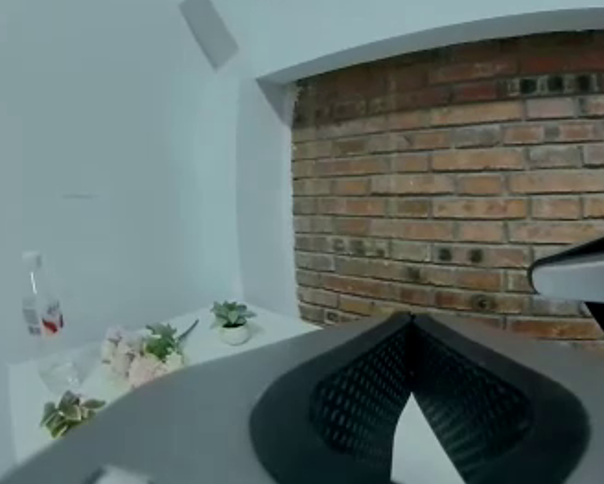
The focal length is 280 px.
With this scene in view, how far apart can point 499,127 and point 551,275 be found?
518 millimetres

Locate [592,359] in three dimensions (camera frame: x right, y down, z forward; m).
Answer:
(0.076, 0.040, 0.050)

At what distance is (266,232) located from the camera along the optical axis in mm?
893

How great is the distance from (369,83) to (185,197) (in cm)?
62.2

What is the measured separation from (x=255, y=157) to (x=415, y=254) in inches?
21.18

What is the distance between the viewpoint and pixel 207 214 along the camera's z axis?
0.892m

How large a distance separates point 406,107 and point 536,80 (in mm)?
339

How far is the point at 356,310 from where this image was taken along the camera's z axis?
2.736 feet

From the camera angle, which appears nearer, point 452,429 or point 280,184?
point 452,429

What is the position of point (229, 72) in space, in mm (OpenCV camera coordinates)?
(-251, -492, 782)

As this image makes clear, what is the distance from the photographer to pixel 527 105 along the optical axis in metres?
0.420

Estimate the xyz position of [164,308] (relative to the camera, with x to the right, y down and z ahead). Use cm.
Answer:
(-38.6, 18.9, 81.7)

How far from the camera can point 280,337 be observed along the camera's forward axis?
0.638m

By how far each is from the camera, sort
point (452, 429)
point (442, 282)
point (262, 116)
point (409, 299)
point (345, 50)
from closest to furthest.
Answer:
point (452, 429) → point (345, 50) → point (442, 282) → point (409, 299) → point (262, 116)

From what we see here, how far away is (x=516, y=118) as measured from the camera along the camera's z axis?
445 millimetres

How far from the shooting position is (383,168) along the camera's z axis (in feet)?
2.284

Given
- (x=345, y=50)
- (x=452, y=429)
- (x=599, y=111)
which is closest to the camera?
(x=452, y=429)

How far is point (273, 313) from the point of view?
754mm

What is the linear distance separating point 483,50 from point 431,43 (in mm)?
140

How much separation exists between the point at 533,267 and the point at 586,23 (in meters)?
0.579

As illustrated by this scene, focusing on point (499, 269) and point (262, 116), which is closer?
point (499, 269)

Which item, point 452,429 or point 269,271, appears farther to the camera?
point 269,271

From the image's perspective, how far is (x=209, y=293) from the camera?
2.955 feet
